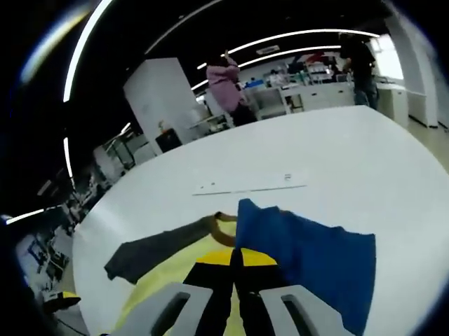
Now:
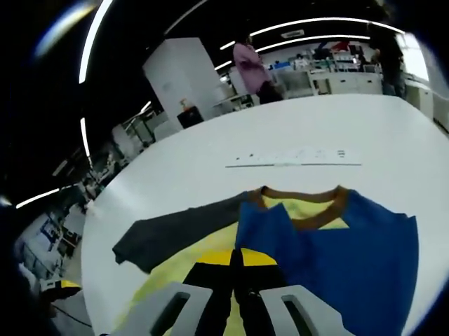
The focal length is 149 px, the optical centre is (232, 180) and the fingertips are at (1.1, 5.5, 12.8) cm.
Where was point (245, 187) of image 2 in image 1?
[205, 212]
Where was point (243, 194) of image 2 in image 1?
[202, 220]
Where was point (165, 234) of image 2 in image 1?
[146, 253]
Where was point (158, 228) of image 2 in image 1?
[140, 248]
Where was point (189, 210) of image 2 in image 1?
[164, 233]
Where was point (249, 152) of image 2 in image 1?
[212, 181]
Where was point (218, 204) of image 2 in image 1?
[187, 227]
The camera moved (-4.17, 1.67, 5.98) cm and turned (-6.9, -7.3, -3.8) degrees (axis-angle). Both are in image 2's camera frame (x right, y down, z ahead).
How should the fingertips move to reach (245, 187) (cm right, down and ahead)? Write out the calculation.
In image 1: (205, 212)
Lens distortion: small
Corrected for the turn = (205, 212) rotated by (6.9, 7.3, 3.8) degrees = (223, 192)
Parallax in x = 223 - 245 = -22 px
Pixels from centre = 223 - 232 = -9 px
Depth = (focal length * move right - pixels from centre * move ahead) / parallax = (149 * (-4.17) - (-9) * 5.98) / (-22) = (-621.33 - (-53.82)) / (-22) = -567.51 / (-22) = 25.8 cm
Right of the camera = (x - centre x) * depth / focal length = (245 - 232) * 25.8 / 149 = 2.3 cm
Down from the camera = (y - centre y) * depth / focal length = (187 - 180) * 25.8 / 149 = 1.2 cm
Offset = (right, down, depth) - fingertips = (2.3, 1.2, 25.8) - (1.1, 5.5, 12.8) = (1.2, -4.3, 13.0) cm
Between the fingers? no
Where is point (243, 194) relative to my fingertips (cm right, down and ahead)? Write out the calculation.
In image 1: (202, 220)
Lens distortion: too large to triangulate
Depth by eye: about 24.3 cm
Right of the camera = (x - centre x) * depth / focal length = (243 - 232) * 24.3 / 149 = 1.8 cm
Down from the camera = (y - centre y) * depth / focal length = (194 - 180) * 24.3 / 149 = 2.3 cm
Offset = (right, down, depth) - fingertips = (1.8, 2.3, 24.3) - (1.1, 5.5, 12.8) = (0.7, -3.2, 11.5) cm
Between the fingers? no
